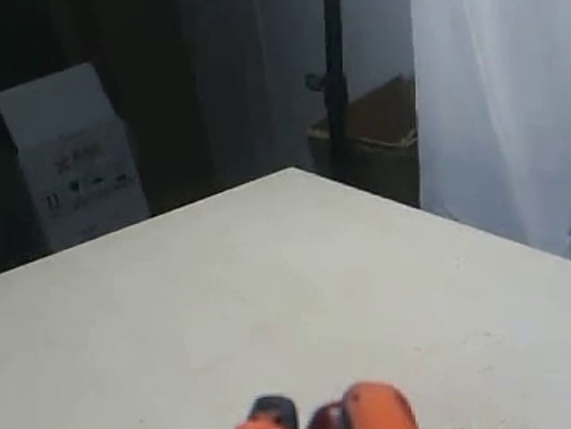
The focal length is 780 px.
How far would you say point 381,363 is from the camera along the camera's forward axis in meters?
0.490

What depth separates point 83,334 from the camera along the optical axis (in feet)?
1.870

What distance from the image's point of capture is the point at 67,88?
4.515ft

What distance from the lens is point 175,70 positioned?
5.522 feet

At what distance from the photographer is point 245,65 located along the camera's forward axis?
1563 mm

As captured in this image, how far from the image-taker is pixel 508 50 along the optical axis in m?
0.719

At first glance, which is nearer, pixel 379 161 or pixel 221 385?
pixel 221 385

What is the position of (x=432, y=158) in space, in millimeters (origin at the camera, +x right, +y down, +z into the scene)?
(155, -59, 821)

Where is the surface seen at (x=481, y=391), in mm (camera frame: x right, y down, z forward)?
(115, 104, 451)

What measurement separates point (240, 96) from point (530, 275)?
1.111 meters

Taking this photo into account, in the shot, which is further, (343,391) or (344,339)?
(344,339)

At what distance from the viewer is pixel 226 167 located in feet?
5.697

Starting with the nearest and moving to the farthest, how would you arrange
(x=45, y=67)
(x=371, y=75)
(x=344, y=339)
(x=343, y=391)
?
(x=343, y=391) < (x=344, y=339) < (x=371, y=75) < (x=45, y=67)

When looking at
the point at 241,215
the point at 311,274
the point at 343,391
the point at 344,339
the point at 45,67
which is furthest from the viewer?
the point at 45,67

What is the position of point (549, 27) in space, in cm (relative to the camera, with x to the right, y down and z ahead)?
(23.0, -16.2, 68.1)

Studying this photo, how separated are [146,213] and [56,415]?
3.529 feet

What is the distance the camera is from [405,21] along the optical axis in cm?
109.2

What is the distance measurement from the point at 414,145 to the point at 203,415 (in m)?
0.476

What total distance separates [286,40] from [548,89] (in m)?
0.799

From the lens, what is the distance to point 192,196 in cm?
173.8

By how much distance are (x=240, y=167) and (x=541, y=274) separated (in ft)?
3.842

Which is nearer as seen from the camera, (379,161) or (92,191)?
(379,161)

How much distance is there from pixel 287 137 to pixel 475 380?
1.104 meters
